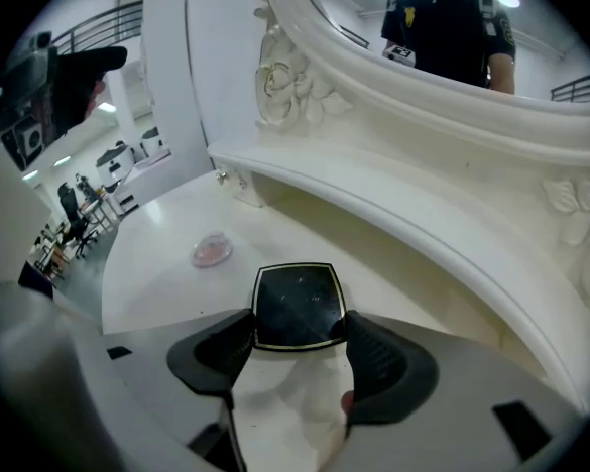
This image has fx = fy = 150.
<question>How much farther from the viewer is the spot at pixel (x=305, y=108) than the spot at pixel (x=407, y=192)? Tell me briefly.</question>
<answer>By about 10.4 centimetres.</answer>
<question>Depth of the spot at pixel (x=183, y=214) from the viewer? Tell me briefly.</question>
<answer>That's 27.1 centimetres.</answer>
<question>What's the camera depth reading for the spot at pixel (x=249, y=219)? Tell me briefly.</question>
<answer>It's about 23.5 centimetres away.</answer>
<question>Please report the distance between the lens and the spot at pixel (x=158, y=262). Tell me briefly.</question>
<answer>About 18.7 centimetres from the camera.</answer>
